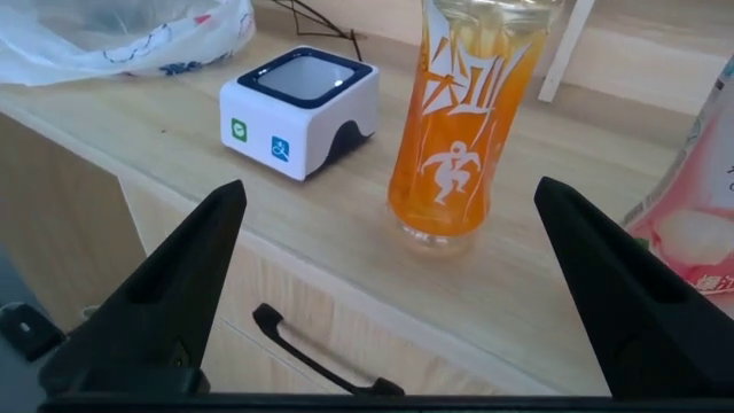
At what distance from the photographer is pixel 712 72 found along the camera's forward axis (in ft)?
1.49

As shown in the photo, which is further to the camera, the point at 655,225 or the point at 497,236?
the point at 497,236

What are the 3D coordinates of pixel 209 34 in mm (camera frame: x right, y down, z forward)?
(-187, -211, 455)

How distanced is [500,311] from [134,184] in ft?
0.98

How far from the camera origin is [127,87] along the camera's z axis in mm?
423

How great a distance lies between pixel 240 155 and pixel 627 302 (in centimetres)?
31.1

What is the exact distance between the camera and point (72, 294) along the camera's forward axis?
3.826 feet

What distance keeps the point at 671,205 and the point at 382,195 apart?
18.8 centimetres

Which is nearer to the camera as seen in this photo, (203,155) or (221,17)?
(203,155)

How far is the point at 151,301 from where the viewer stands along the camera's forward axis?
7.9 centimetres

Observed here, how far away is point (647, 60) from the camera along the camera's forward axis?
0.48m

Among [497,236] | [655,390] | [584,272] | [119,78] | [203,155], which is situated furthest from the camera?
[119,78]

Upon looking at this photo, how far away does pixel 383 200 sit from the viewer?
300mm

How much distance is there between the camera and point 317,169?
0.32m

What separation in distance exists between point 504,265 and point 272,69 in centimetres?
24.6

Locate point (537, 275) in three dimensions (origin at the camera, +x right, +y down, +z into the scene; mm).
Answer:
(118, 46, 252)

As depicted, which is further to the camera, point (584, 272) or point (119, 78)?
point (119, 78)

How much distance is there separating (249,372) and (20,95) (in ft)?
1.26

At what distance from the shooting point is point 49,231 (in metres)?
1.02

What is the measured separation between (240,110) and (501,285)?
0.23 meters

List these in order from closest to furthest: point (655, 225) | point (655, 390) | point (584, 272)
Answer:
point (655, 390)
point (584, 272)
point (655, 225)

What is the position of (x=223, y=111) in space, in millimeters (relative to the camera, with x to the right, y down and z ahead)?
(-116, -80, 312)

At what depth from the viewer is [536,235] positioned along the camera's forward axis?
0.28 meters
